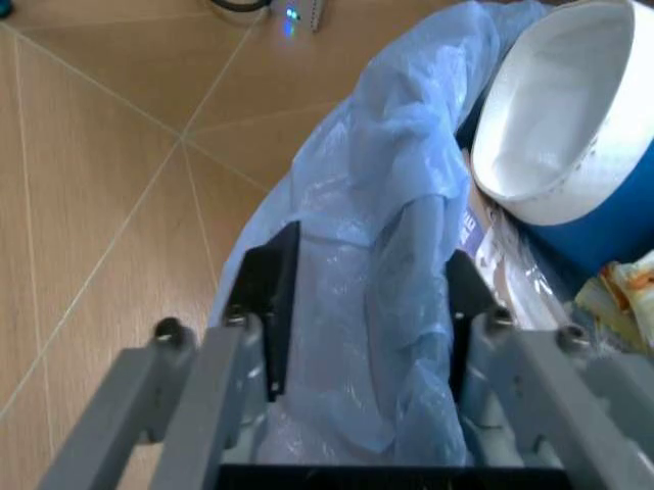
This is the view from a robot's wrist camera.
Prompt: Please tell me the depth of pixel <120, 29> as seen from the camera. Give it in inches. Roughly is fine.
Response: 15 in.

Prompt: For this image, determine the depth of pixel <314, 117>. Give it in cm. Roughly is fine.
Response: 42 cm.

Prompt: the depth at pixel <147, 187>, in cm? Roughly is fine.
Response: 34 cm.

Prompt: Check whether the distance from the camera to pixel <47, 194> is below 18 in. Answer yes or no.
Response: Yes.

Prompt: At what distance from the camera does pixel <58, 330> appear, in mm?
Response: 279 mm.

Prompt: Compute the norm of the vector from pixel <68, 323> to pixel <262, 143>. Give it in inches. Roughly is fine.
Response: 9 in.

